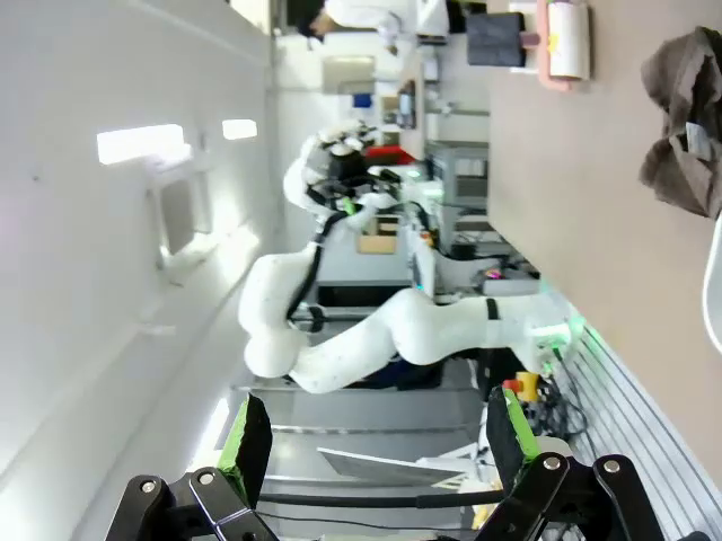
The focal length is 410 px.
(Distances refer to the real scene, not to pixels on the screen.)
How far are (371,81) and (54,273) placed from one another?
196.61 inches

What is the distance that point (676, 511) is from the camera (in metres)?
0.400

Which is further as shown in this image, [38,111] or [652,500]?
[38,111]

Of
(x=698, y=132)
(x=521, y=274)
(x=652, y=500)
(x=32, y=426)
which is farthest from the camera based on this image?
(x=521, y=274)

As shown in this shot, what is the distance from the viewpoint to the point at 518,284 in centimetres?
234.3

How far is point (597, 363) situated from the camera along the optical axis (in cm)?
70.6

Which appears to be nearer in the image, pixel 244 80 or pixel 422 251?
pixel 422 251

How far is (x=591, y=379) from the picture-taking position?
2.359 ft

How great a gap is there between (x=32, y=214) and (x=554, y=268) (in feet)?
6.528

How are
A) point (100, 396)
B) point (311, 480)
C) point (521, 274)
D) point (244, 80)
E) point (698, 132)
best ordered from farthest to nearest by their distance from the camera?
1. point (244, 80)
2. point (311, 480)
3. point (521, 274)
4. point (100, 396)
5. point (698, 132)

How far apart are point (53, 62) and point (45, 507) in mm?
2130

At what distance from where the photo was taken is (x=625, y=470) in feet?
0.253

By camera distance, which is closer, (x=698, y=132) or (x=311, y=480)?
(x=698, y=132)

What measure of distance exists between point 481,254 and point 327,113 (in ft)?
13.147

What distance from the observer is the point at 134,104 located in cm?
223.1

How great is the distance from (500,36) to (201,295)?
3.285 m

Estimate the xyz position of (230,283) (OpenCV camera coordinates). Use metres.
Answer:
(-1.314, 0.046, 4.022)

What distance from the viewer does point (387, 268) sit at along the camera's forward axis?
5903 millimetres

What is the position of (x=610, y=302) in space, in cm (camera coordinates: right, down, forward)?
(31.6, 3.0, 45.6)

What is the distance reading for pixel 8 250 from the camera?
1.280m

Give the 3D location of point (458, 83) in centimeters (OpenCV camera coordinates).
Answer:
(108.6, -217.4, 416.5)

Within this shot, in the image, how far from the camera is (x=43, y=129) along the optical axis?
1.434 m

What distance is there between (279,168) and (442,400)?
12.533ft
